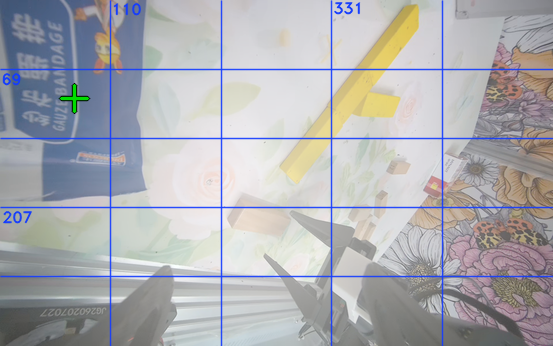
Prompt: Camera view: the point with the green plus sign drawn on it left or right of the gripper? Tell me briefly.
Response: From what I can see, left.

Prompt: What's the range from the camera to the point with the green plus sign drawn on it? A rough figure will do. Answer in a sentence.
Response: It's roughly 9 centimeters from the lens.

